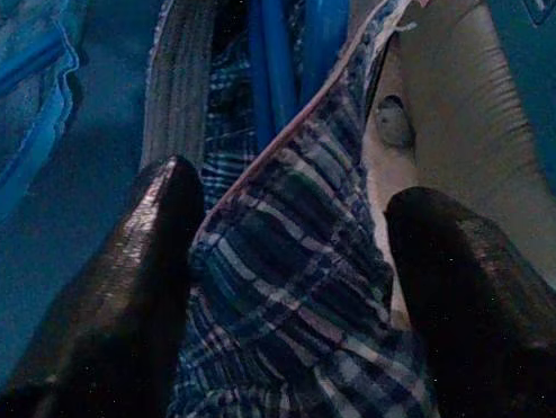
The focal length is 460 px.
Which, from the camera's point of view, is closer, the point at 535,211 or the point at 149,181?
the point at 149,181

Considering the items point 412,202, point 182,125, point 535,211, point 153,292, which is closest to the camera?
point 153,292

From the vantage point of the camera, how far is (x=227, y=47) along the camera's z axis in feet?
0.50

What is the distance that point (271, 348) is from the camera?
0.255ft

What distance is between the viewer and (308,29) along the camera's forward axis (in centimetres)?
9.2

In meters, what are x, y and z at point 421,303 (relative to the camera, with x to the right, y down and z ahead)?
(0.025, 0.016, 0.081)

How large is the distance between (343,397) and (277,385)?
0.50 inches

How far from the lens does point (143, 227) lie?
68mm

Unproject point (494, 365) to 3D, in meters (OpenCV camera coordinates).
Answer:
(0.029, 0.021, 0.064)

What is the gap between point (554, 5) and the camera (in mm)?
532

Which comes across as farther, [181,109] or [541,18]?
[541,18]

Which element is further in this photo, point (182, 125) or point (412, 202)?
point (182, 125)

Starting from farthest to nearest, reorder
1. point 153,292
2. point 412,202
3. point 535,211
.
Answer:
point 535,211, point 412,202, point 153,292

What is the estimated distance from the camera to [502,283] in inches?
2.58

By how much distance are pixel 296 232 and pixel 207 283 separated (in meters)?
0.02

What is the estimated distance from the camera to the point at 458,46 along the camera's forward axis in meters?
0.72

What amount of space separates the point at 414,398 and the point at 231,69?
11.3 centimetres

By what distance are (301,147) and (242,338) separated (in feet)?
0.12

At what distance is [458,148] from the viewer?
0.68 m

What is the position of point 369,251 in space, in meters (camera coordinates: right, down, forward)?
(0.015, 0.007, 0.078)

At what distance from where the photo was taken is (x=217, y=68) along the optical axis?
14.9 cm

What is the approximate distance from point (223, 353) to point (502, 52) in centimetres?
67.4

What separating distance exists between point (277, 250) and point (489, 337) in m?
0.03
